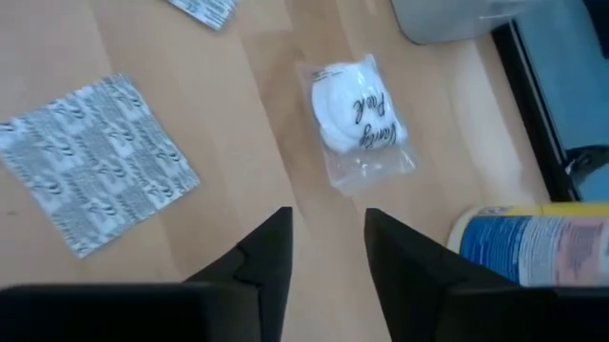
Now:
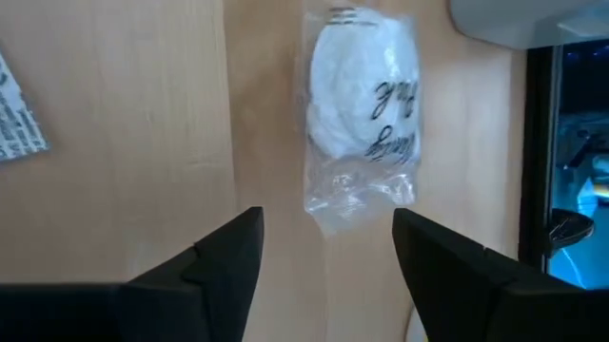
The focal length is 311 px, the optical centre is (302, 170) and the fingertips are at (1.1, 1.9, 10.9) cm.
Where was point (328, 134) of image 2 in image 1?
[334, 140]
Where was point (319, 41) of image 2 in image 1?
[313, 92]
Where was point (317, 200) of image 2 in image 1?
[338, 178]
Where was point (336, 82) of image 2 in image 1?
[329, 110]
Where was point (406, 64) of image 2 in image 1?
[373, 84]
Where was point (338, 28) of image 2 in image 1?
[320, 82]
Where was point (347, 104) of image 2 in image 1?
[339, 120]
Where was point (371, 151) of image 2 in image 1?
[362, 142]
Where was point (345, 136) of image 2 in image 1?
[344, 138]
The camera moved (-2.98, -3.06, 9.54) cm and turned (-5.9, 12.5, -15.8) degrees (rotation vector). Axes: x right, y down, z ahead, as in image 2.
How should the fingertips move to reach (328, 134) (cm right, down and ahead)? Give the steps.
In image 1: (334, 140)
Lens distortion: small
With the camera's turn undone = (334, 140) rotated by (5.9, -12.5, 15.8) degrees = (278, 108)
Shift in x = 278 − 328 = -50 px
Pixels from centre = 278 − 302 = -24 px
Depth = (focal length × move right − pixels from centre × move ahead) ÷ shift = (311 × (-2.98) − (-24) × 9.54) ÷ (-50) = (-926.78 − (-228.96)) ÷ (-50) = -697.82 ÷ (-50) = 14.0 cm
Right of the camera = (x − centre x) × depth ÷ focal length = (328 − 302) × 14.0 ÷ 311 = 1.2 cm
Down from the camera = (y − centre y) × depth ÷ focal length = (134 − 170) × 14.0 ÷ 311 = -1.6 cm
From the fingertips = (right, down, depth) − fingertips = (1.2, -1.6, 14.0) − (1.1, 1.9, 10.9) = (0.1, -3.5, 3.1) cm
Between the fingers? no
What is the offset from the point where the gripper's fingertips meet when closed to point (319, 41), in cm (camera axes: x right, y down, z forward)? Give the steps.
In image 1: (313, 92)
Lens distortion: small
With the camera's turn undone = (313, 92) rotated by (5.9, -12.5, 15.8) degrees = (271, 53)
Shift in x = 271 − 319 = -48 px
Pixels from centre = 271 − 302 = -31 px
Depth = (focal length × move right − pixels from centre × move ahead) ÷ shift = (311 × (-2.98) − (-31) × 9.54) ÷ (-48) = (-926.78 − (-295.74)) ÷ (-48) = -631.04 ÷ (-48) = 13.1 cm
Right of the camera = (x − centre x) × depth ÷ focal length = (319 − 302) × 13.1 ÷ 311 = 0.7 cm
Down from the camera = (y − centre y) × depth ÷ focal length = (41 − 170) × 13.1 ÷ 311 = -5.4 cm
From the fingertips = (right, down, depth) − fingertips = (0.7, -5.4, 13.1) − (1.1, 1.9, 10.9) = (-0.4, -7.3, 2.2) cm
Between the fingers? no
